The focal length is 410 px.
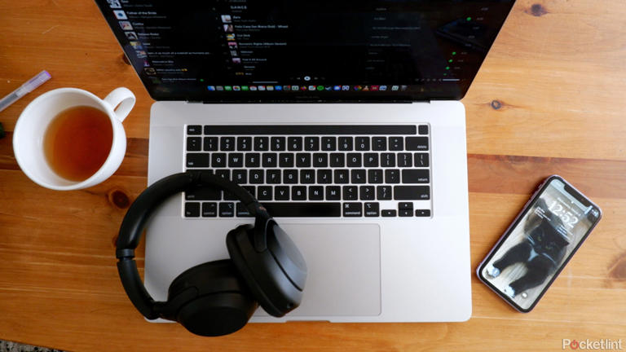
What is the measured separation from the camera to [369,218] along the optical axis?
2.04 ft

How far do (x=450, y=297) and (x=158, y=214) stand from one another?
0.46 meters

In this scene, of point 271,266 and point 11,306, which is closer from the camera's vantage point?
point 271,266

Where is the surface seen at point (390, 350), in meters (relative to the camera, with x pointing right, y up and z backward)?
(0.12, -0.27, -0.63)

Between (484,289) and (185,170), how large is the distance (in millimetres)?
501

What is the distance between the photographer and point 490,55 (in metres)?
0.68

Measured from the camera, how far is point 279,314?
51 cm

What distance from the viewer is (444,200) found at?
628 millimetres

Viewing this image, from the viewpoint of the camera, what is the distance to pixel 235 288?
506mm

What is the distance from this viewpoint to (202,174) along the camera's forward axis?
580 millimetres

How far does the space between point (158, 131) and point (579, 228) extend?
68cm

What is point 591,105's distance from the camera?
0.68 m

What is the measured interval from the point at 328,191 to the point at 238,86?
0.21 metres

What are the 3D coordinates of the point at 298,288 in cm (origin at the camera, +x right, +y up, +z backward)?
(-2, -14, -52)

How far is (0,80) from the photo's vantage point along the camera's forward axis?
0.67 m

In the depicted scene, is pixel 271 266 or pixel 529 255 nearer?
pixel 271 266

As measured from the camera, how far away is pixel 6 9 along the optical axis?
26.3 inches

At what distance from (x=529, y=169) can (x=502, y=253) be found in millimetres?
148

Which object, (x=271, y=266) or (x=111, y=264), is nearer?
(x=271, y=266)

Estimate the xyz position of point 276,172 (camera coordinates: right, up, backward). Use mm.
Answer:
(-55, 6, -625)

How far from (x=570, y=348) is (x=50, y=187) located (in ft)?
2.56
